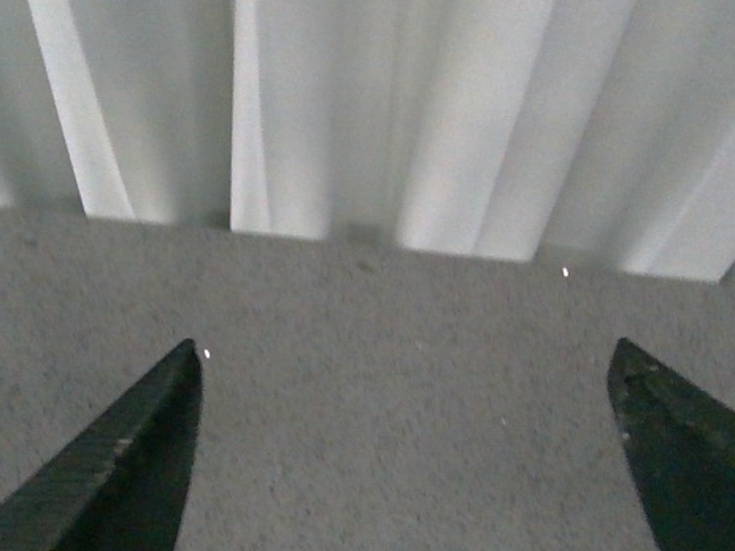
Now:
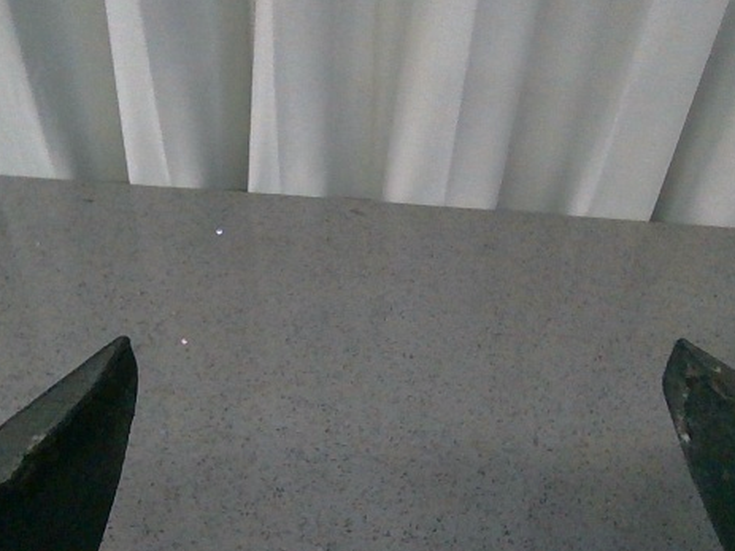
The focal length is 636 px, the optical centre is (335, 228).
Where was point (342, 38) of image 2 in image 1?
[352, 61]
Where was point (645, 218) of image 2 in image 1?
[715, 279]
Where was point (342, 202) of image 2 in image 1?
[345, 249]
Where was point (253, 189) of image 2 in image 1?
[236, 229]
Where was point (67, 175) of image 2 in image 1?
[7, 205]
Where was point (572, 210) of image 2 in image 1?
[626, 264]
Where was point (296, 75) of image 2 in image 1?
[290, 109]
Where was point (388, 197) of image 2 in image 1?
[402, 241]
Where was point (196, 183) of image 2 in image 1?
[166, 219]
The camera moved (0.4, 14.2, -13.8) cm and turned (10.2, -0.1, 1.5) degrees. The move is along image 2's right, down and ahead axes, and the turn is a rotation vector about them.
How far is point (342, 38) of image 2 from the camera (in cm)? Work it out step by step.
Match in image 1: (352, 61)
Lens distortion: small
Corrected for the turn = (352, 61) rotated by (-10.2, 0.1, -1.5) degrees = (350, 177)
Parallax in y = 177 - 38 = 139 px
Pixels from centre = 177 - 228 = -51 px
Depth = (focal length * move down - pixels from centre * move ahead) / parallax = (636 * 14.2 - (-51) * (-13.8)) / 139 = (9031.2 - 703.8) / 139 = 8327.4 / 139 = 59.9 cm
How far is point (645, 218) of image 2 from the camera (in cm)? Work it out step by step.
Match in image 1: (715, 279)
Lens distortion: small
Corrected for the turn = (715, 279) rotated by (-10.2, 0.1, -1.5) degrees = (730, 385)
Parallax in y = 385 - 218 = 167 px
Pixels from centre = 385 - 228 = 157 px
Depth = (focal length * move down - pixels from centre * move ahead) / parallax = (636 * 14.2 - 157 * (-13.8)) / 167 = (9031.2 - (-2166.6)) / 167 = 11197.8 / 167 = 67.1 cm
